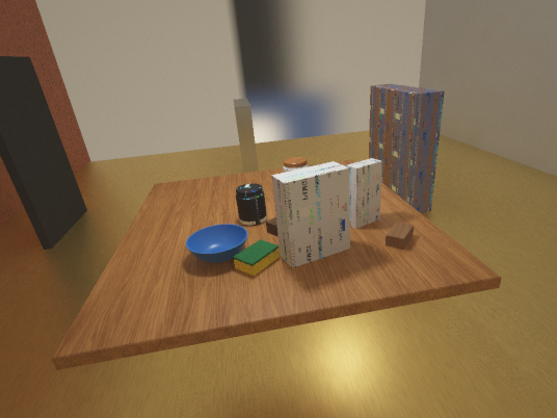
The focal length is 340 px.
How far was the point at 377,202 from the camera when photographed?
3.037 ft

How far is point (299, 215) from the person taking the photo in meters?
0.733

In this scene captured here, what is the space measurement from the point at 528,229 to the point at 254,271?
2285 millimetres

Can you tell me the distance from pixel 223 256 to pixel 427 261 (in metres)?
0.460

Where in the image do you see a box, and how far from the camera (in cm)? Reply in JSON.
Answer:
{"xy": [313, 212], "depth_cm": 74.4}

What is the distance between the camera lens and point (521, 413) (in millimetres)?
1114

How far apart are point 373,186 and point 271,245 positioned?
0.319 metres

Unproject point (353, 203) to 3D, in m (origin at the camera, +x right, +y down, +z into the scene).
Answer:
(0.200, -0.014, 0.893)

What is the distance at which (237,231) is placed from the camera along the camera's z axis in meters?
0.890

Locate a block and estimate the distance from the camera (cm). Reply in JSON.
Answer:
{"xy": [399, 235], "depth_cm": 80.1}

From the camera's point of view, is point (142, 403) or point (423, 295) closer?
point (423, 295)

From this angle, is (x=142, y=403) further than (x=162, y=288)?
Yes

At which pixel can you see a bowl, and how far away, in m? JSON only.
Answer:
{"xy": [217, 242], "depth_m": 0.897}

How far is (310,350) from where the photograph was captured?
1.474 meters

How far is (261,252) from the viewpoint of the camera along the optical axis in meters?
0.789

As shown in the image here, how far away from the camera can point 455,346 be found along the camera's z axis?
4.607 ft

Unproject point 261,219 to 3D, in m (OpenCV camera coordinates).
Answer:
(-0.049, 0.033, 0.992)

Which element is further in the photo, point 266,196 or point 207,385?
point 207,385

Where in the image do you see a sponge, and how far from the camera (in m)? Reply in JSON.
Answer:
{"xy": [257, 257], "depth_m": 0.770}

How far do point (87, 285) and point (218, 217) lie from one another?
1.516 m

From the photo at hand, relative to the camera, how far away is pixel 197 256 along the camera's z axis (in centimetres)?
79.1
